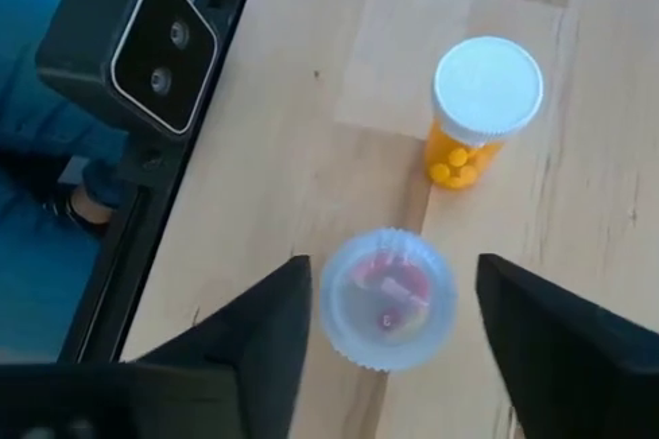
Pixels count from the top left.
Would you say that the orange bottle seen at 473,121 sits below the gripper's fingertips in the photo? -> No.
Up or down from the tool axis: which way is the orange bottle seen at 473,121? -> Up.
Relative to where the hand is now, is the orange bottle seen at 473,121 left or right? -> Right.
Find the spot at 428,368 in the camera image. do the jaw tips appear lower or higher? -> Higher.
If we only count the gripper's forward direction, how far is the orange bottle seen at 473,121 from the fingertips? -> 0.3 inches.
